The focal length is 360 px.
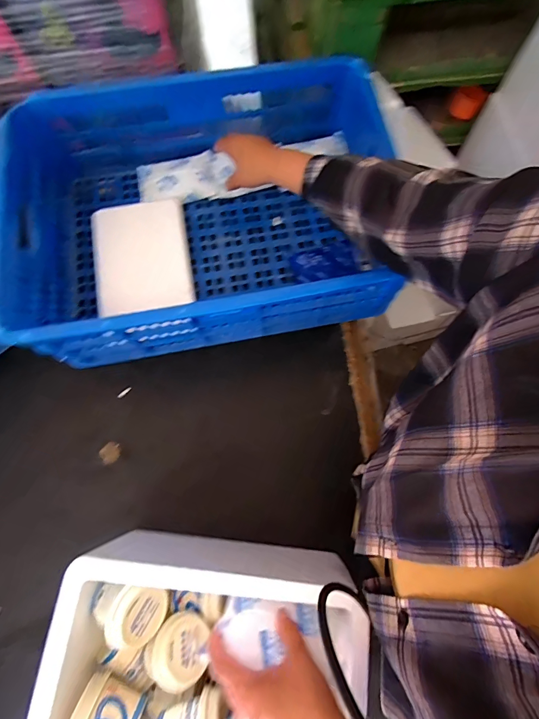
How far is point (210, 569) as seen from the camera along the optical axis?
0.422 metres

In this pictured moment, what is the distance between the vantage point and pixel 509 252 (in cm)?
24.5

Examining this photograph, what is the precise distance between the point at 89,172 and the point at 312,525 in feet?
2.551

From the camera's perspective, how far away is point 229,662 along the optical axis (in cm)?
37.5

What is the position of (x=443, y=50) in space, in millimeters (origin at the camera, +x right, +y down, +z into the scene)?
(353, -629, 667)

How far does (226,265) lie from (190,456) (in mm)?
350

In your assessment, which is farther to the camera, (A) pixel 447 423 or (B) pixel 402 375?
(B) pixel 402 375

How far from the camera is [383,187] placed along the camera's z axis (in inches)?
15.37

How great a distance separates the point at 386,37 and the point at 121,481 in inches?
37.35

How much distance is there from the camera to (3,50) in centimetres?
61.9

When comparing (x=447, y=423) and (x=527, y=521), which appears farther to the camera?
(x=447, y=423)

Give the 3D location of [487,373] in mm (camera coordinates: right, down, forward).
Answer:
(155, 9, 245)

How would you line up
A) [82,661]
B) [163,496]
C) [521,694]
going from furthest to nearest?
[163,496] → [82,661] → [521,694]

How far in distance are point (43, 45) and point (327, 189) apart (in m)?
0.610

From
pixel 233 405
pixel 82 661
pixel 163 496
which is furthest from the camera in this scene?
pixel 233 405

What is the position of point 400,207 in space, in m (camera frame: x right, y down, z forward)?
(0.146, -0.170, 0.379)

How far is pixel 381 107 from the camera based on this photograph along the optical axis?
562mm

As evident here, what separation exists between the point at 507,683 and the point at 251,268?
2.015 feet

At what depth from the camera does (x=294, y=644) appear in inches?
15.09

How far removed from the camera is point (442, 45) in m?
0.660

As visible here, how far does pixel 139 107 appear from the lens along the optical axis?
61.3cm

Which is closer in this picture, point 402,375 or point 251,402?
point 251,402

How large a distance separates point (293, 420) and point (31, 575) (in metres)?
0.453
